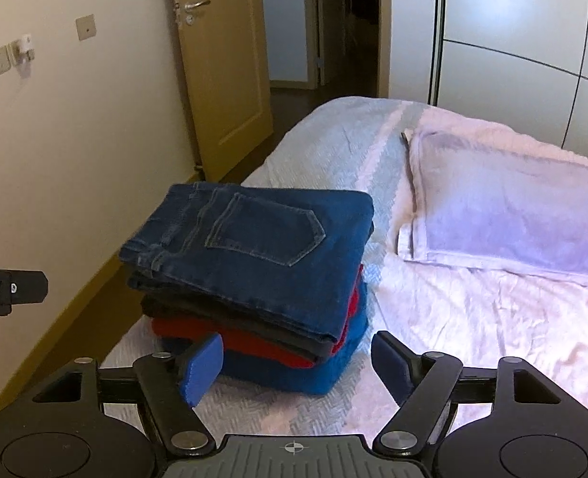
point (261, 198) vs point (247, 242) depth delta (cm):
7
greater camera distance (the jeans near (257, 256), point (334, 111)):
point (334, 111)
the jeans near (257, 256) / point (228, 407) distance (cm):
19
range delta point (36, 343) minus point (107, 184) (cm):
-25
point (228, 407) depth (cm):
40
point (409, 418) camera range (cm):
6
